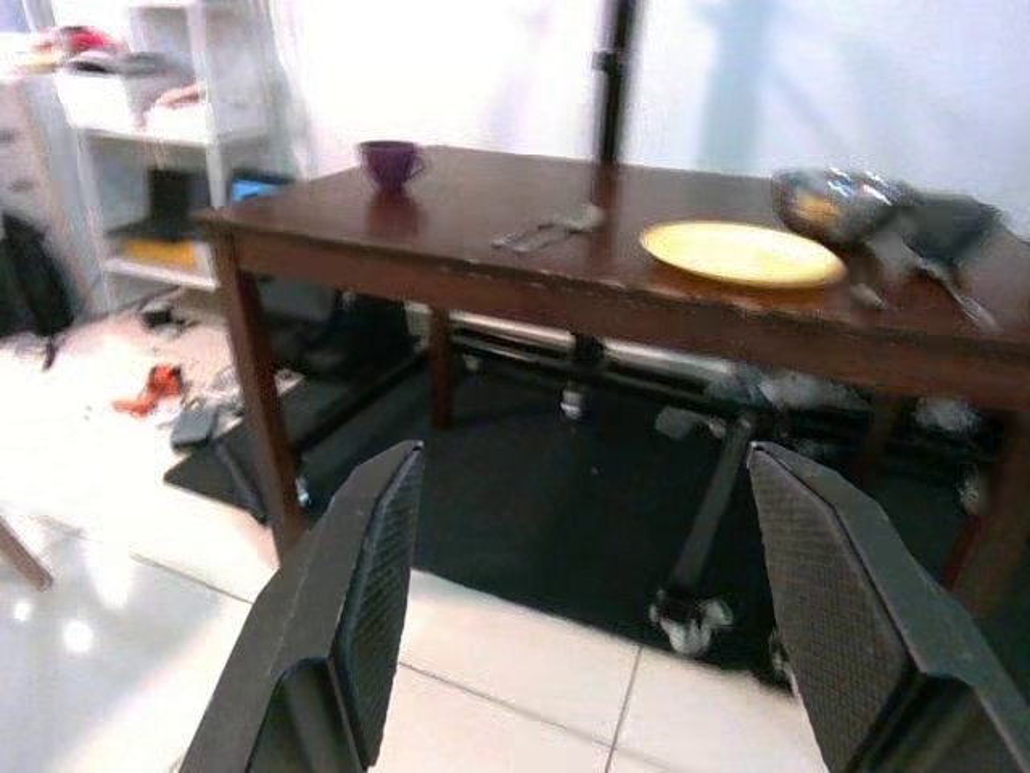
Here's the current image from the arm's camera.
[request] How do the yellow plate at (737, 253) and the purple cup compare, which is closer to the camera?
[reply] the yellow plate
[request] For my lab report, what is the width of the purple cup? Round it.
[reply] 0.08 m
